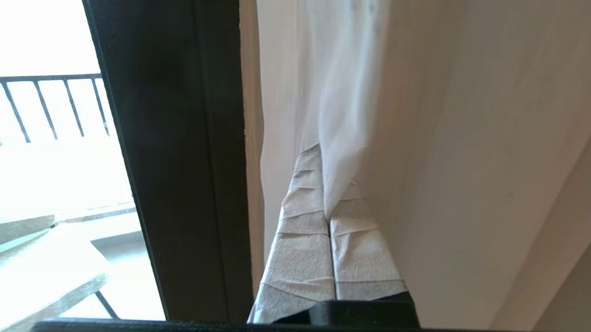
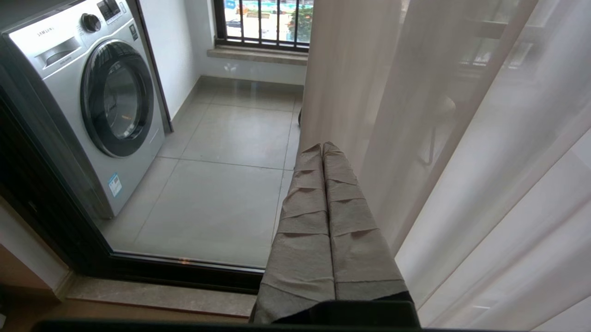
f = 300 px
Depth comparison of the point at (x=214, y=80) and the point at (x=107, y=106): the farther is the point at (x=214, y=80).
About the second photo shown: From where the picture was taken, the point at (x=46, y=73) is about 35.5 inches away.
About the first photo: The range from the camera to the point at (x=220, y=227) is 15.6 inches.
